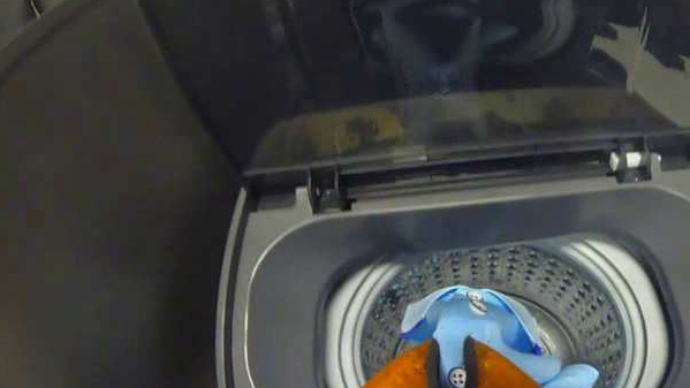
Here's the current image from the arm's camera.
pixel column 289, row 144 depth estimate: 24.6 centimeters
pixel column 624, row 96 depth estimate: 17.3 centimeters
pixel column 188, row 174 depth estimate: 25.5 centimeters
pixel column 585, row 150 depth estimate: 20.3 centimeters
pixel column 637, row 103 depth estimate: 17.3 centimeters
pixel column 612, row 103 depth estimate: 17.9 centimeters
Euclidean pixel column 188, row 174–pixel column 289, row 144: 8.0 centimeters
d(pixel column 585, row 150, pixel column 624, row 96): 4.9 centimeters
